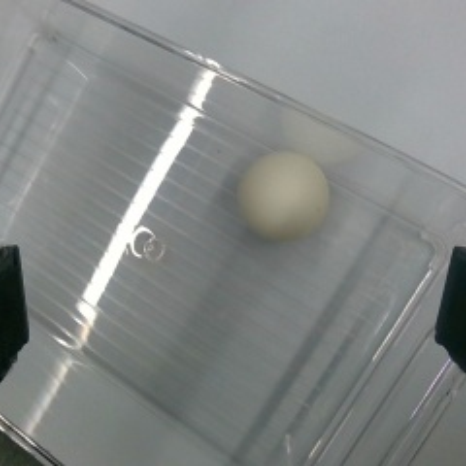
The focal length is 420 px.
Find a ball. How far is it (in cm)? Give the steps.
Location: (284, 195)
Endpoints: (237, 195), (329, 195)
Size in pixels = 329 - 237 = 92 px
Real size ~ 4.3 cm
Depth = focal length * real size / size in pixels = 420 * 4.3 / 92 = 19.6 cm
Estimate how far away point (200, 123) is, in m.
0.231
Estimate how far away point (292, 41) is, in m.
0.220
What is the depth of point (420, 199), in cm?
20.5
